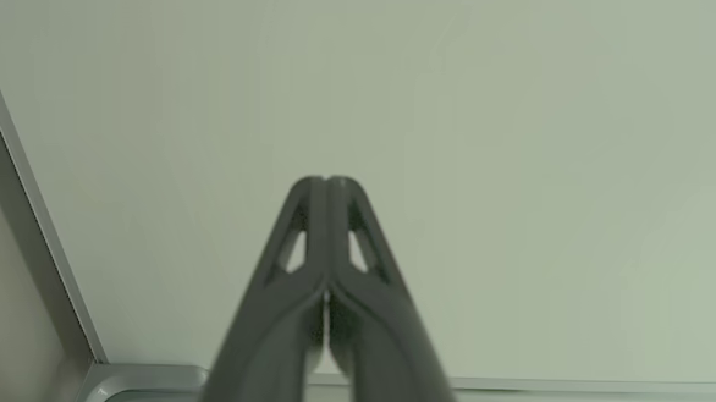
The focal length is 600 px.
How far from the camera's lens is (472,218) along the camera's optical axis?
2.319 feet

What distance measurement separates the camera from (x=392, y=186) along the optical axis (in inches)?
27.01

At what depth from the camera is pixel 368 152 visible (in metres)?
0.659

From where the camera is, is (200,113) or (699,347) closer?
(200,113)

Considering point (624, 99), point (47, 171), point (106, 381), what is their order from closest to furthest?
point (624, 99) < point (47, 171) < point (106, 381)

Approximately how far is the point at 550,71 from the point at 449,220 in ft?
0.683

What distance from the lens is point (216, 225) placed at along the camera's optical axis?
2.385ft

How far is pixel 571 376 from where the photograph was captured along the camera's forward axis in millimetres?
869

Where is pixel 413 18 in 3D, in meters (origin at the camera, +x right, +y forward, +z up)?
(0.054, 0.568, 0.176)

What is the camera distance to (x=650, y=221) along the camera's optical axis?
2.272 ft

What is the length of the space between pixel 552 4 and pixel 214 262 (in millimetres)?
496

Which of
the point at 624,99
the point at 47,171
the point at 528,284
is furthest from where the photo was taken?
the point at 528,284

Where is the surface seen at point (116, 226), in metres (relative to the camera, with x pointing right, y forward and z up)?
(-0.304, 0.733, -0.033)

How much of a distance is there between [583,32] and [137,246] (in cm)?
57.2

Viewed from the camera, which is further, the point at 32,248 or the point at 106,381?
the point at 106,381

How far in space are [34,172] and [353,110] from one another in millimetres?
396

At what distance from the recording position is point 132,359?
34.80 inches

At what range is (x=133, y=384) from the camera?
916 mm

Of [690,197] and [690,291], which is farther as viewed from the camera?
[690,291]

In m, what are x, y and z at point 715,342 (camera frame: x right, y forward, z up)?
(0.460, 0.806, -0.182)

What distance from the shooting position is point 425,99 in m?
0.619

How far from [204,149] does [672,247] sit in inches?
21.59

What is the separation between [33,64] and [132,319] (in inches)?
15.40
